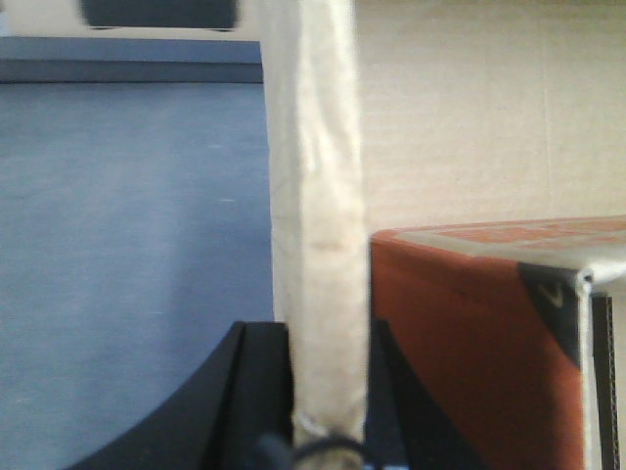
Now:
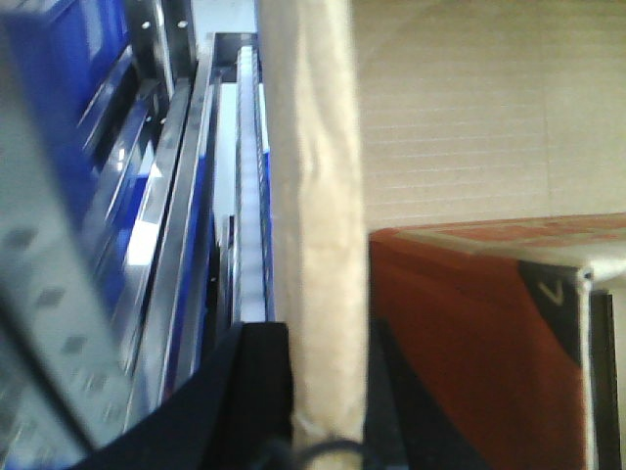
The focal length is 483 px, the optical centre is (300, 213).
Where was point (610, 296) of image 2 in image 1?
[610, 298]
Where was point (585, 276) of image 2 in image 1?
[585, 278]
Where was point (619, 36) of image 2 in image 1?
[619, 41]
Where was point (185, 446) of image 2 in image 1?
on the gripper
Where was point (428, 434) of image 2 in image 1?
on the gripper
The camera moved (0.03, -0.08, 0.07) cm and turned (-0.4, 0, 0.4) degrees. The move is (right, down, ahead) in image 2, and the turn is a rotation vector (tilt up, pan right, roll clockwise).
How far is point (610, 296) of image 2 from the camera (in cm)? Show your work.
Match in image 1: (610, 298)
Lens distortion: small
With the camera's turn undone = (610, 298) rotated by (0.4, 0, -0.4) degrees = (610, 292)
Parallax in y = 292 - 296 = -4 px, too small to triangulate
Depth by eye ~ 23.3 cm
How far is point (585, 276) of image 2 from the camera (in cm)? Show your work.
Match in image 1: (585, 278)
Lens distortion: small
With the camera's turn undone = (585, 278) rotated by (0.4, 0, -0.4) degrees = (585, 273)
Parallax in y = 273 - 276 = -3 px, too small to triangulate
Depth by eye ~ 11.9 cm
